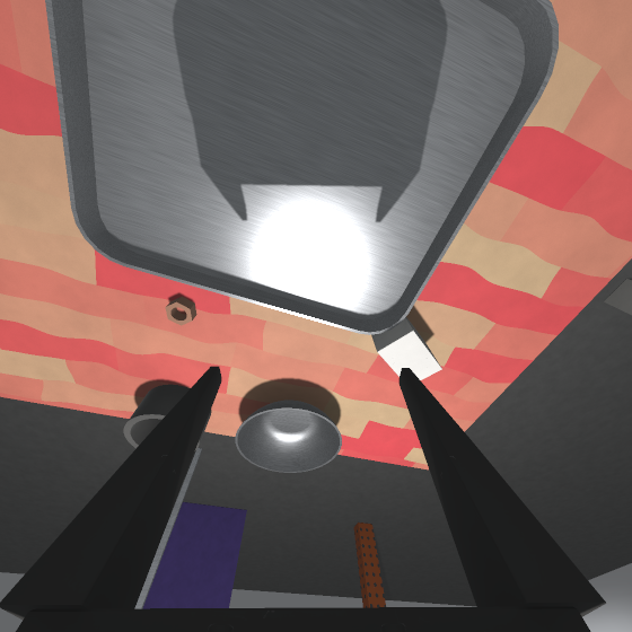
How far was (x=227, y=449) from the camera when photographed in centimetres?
171.5

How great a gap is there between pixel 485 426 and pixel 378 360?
1.754 meters

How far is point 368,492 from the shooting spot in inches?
80.15

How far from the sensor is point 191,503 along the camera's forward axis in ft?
6.776

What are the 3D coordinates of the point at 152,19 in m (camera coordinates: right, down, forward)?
(-0.109, -0.198, 0.173)

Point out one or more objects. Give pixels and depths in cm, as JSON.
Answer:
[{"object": "bowl", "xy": [288, 437], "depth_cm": 40.2}, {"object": "nut", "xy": [178, 315], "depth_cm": 28.7}, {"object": "block", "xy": [406, 350], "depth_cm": 26.5}, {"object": "tray", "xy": [292, 139], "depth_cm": 20.8}]

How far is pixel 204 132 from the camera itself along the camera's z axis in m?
0.205

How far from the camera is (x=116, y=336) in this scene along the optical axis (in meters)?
0.307

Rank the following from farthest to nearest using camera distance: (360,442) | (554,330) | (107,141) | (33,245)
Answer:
(360,442) → (554,330) → (33,245) → (107,141)

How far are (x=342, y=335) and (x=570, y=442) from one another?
2357 millimetres

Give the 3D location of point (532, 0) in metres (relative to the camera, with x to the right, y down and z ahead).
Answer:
(0.130, -0.190, 0.156)

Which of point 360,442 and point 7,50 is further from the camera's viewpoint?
point 360,442

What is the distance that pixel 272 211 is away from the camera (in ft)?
0.773

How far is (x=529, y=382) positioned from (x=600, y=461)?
3.847 feet

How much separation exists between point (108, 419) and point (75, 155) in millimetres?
1860

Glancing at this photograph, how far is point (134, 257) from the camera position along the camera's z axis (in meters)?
0.246

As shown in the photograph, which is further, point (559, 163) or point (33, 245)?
point (33, 245)

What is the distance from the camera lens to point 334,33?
0.177m
